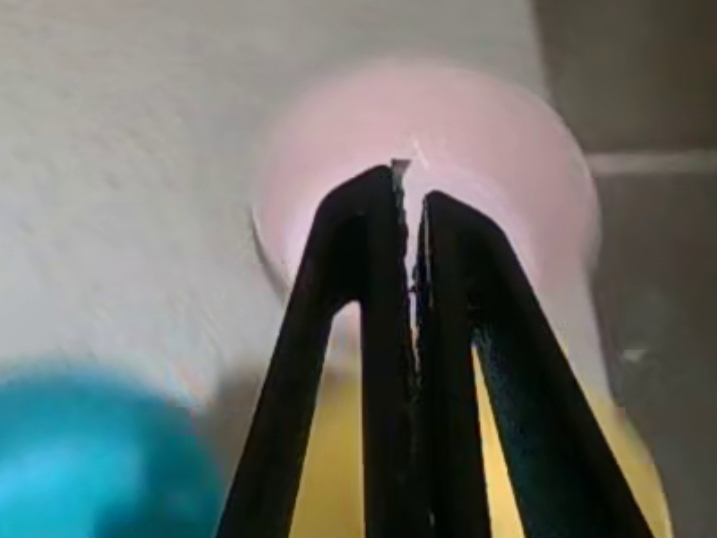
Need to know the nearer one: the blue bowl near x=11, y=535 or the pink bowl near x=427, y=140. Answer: the blue bowl
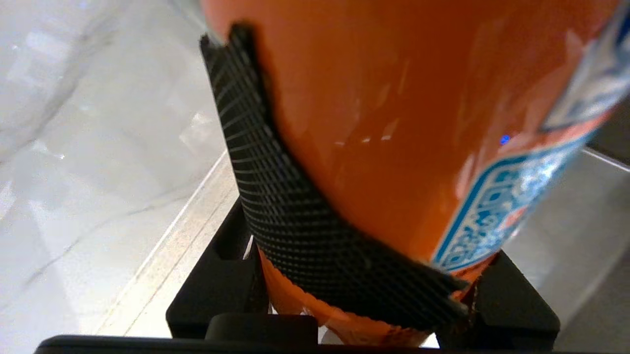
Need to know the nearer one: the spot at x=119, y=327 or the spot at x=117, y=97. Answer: the spot at x=117, y=97
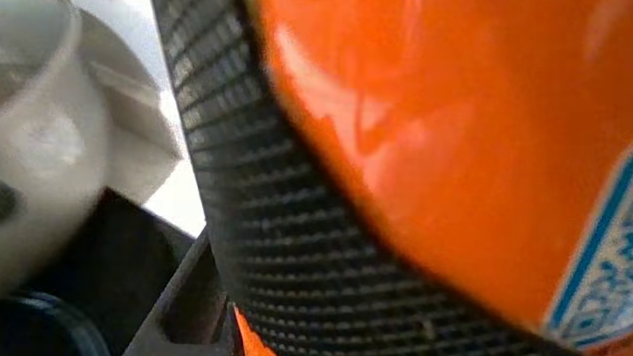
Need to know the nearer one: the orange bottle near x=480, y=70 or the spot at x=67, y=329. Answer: the orange bottle near x=480, y=70
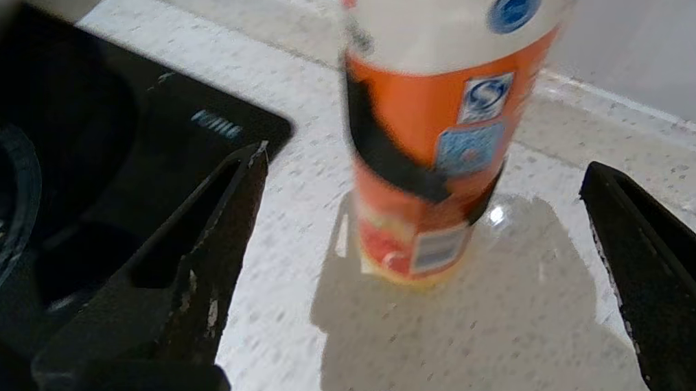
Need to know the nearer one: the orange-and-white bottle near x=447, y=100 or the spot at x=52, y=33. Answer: the orange-and-white bottle near x=447, y=100
